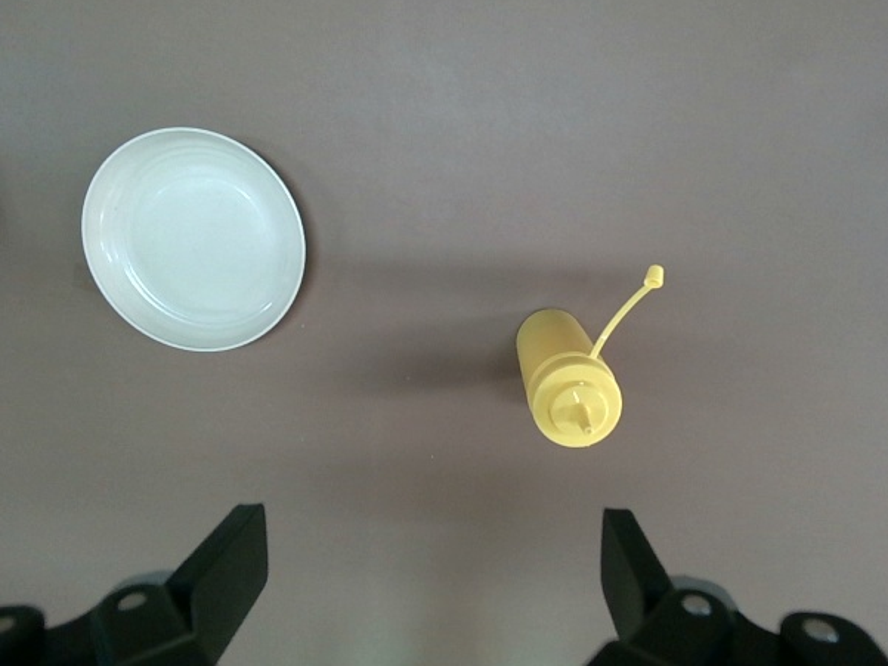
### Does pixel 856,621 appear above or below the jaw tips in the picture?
below

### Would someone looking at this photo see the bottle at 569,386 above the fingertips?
yes

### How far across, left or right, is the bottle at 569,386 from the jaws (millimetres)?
75 right

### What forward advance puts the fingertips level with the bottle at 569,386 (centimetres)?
21.6

